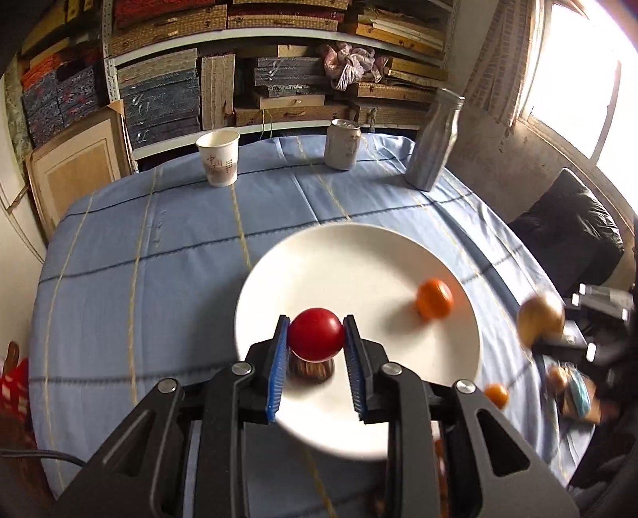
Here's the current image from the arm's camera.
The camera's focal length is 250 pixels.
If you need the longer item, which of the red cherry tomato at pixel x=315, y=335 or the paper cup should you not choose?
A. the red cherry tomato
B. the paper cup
A
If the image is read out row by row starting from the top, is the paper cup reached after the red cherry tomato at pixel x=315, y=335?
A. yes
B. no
B
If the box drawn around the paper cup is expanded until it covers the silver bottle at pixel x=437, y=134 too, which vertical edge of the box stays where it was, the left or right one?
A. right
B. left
B
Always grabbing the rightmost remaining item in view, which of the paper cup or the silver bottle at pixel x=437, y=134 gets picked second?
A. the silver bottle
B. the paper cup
B
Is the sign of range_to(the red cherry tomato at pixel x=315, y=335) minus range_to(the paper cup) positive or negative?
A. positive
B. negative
B
